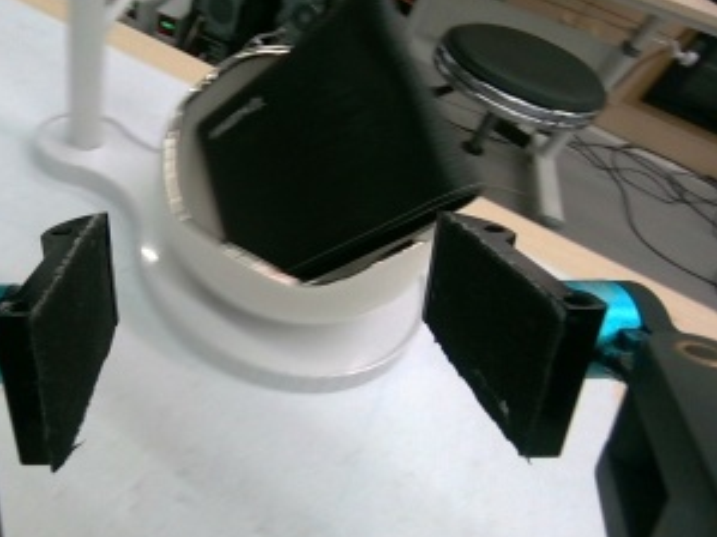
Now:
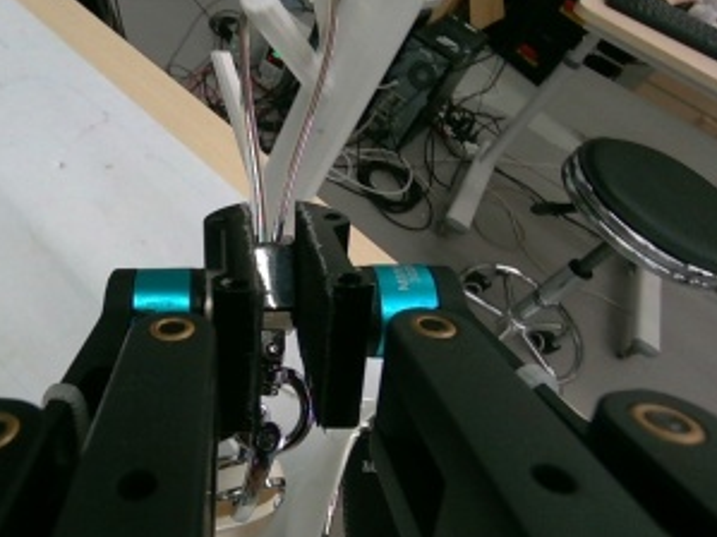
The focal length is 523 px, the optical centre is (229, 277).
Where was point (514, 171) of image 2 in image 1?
hidden
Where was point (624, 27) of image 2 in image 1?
out of view
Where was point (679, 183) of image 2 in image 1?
[534, 49]
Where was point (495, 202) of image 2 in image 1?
hidden
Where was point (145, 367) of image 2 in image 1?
on the gripper
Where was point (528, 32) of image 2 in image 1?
out of view
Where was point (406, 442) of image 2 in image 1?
on the gripper
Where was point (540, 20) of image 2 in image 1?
out of view
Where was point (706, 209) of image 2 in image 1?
[559, 66]
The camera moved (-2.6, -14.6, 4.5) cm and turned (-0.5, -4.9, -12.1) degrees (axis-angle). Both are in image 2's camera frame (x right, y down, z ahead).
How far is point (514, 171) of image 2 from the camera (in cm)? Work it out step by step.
Same point in image 1: hidden, so can't triangulate
Depth: about 183.2 cm
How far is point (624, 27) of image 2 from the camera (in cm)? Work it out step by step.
Same point in image 1: out of view, so can't triangulate
Depth: about 100.0 cm
